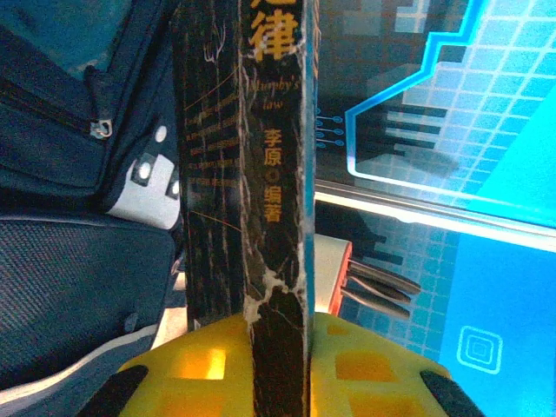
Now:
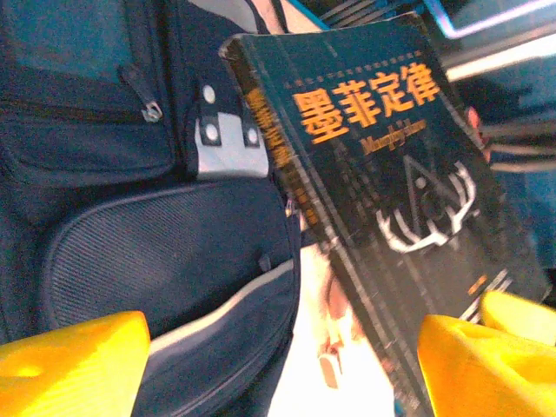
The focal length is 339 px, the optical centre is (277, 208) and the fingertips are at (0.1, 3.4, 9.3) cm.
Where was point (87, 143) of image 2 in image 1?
[18, 135]
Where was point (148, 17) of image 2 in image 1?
[147, 32]
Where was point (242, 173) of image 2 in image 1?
[150, 220]
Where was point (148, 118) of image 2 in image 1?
[94, 133]
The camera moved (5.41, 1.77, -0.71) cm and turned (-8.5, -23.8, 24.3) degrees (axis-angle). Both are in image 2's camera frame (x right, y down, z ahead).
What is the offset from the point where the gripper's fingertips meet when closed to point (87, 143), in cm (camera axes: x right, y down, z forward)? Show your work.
Match in image 1: (18, 135)
Lens distortion: small
Without the rotation = (18, 135) rotated by (8.5, 23.8, -24.3) degrees = (175, 170)
Disparity in x = 175 - 87 = 88 px
Pixels from centre = 175 - 277 = -102 px
Depth = (focal length · move right - pixels from centre · move ahead) / disparity = (339 · 5.41 - (-102) · (-0.71)) / 88 = (1833.99 - 72.42) / 88 = 1761.57 / 88 = 20.0 cm
Right of the camera ≈ -11.4 cm
Down from the camera ≈ -3.8 cm
From the fingertips = (right, down, depth) - fingertips = (-11.4, -3.8, 20.0) - (0.1, 3.4, 9.3) = (-11.5, -7.2, 10.7) cm
Would the fingertips close on that exact spot? no
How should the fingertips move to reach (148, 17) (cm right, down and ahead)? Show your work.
Match in image 1: (147, 32)
Lens distortion: small
Without the rotation = (147, 32) rotated by (8.5, 23.8, -24.3) degrees = (218, 28)
Disparity in x = 218 - 148 = 70 px
Pixels from centre = 218 - 277 = -59 px
Depth = (focal length · move right - pixels from centre · move ahead) / disparity = (339 · 5.41 - (-59) · (-0.71)) / 70 = (1833.99 - 41.89) / 70 = 1792.1 / 70 = 25.6 cm
Right of the camera ≈ -9.9 cm
Down from the camera ≈ -14.5 cm
From the fingertips = (right, down, depth) - fingertips = (-9.9, -14.5, 25.6) - (0.1, 3.4, 9.3) = (-10.0, -17.9, 16.3) cm
Would the fingertips close on that exact spot? no
